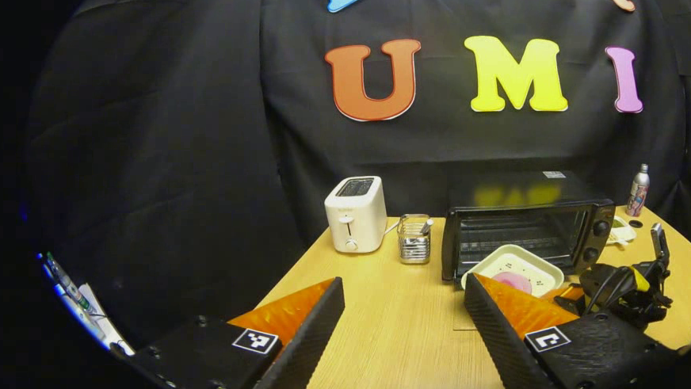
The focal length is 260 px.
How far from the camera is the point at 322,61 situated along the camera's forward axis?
0.724 meters

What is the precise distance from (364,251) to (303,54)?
71.2 cm

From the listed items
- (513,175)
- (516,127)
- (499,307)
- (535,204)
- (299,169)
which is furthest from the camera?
(299,169)

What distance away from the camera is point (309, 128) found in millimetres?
794

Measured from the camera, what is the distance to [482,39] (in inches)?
21.38

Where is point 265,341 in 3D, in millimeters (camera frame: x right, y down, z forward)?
(-34, 62, 77)

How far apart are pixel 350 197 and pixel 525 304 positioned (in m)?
0.485

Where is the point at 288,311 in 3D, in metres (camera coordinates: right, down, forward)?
(-0.032, 0.065, 0.112)

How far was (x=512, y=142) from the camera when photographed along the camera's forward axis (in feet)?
2.009

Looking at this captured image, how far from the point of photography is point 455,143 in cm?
67.9

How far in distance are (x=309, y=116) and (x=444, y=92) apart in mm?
431

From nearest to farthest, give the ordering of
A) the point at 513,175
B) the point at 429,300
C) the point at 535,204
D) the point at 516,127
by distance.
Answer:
the point at 535,204
the point at 429,300
the point at 513,175
the point at 516,127

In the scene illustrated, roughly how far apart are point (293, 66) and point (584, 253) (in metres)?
0.964

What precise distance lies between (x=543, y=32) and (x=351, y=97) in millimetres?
689

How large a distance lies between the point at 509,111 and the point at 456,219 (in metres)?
0.492

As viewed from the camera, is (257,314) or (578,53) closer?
(257,314)

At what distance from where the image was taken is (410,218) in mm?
604

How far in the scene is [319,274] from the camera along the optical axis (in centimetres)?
52.5

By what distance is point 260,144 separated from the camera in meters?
0.784

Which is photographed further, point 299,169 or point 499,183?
point 299,169

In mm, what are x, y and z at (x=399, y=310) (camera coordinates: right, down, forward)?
(83, 235, 400)

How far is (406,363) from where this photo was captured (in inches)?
11.35
